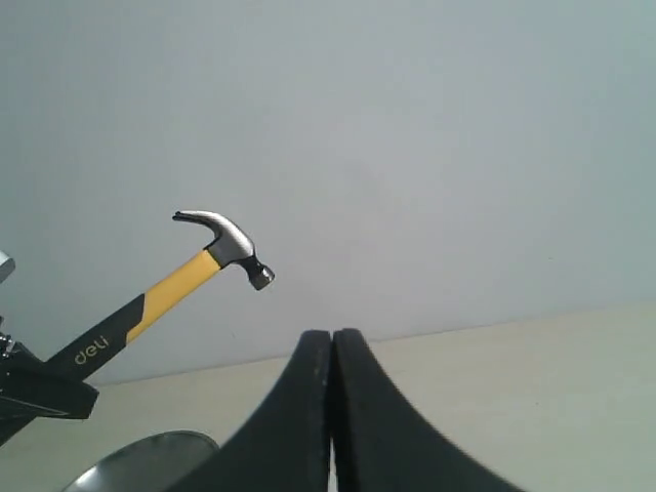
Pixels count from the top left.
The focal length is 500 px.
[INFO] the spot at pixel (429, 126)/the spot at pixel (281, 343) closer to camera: the spot at pixel (429, 126)
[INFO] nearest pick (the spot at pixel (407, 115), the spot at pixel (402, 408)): the spot at pixel (402, 408)
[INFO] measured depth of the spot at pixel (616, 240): 63.1 centimetres
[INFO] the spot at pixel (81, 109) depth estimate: 69.0 centimetres
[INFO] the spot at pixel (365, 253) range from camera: 69.7 centimetres
